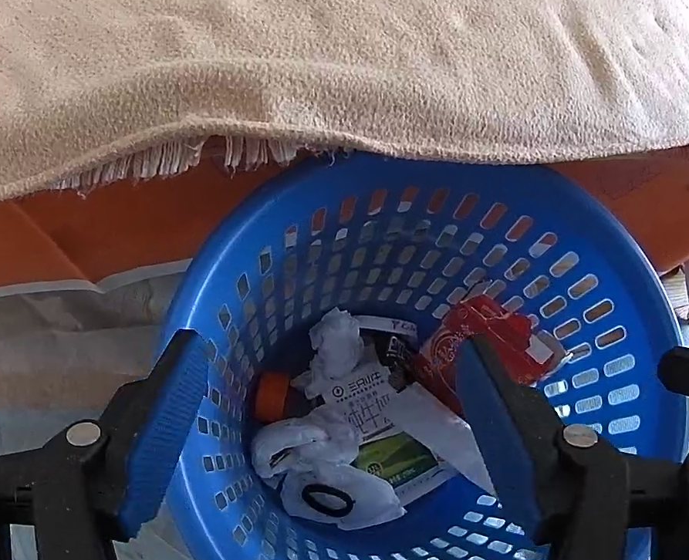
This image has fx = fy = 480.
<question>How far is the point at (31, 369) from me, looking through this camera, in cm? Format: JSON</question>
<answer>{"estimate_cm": 36.1}</answer>
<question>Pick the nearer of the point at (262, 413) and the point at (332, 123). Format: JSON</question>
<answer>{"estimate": "point at (332, 123)"}</answer>
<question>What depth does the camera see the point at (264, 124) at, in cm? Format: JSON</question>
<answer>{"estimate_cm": 13.2}</answer>
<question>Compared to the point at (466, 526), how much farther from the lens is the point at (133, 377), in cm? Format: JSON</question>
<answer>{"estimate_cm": 7.3}</answer>
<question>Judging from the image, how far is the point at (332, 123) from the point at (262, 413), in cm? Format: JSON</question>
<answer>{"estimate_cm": 27.3}</answer>
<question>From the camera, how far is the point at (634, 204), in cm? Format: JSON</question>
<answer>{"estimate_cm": 28.8}</answer>
